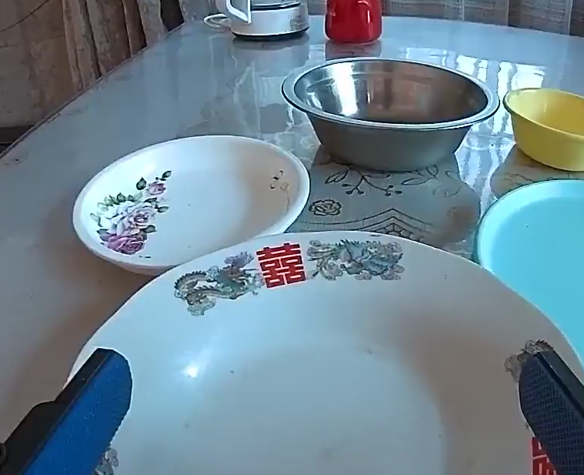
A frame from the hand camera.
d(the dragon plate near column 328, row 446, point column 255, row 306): 7.1 cm.
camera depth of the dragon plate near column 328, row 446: 17.0 cm.
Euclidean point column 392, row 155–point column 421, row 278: 14.2 cm.
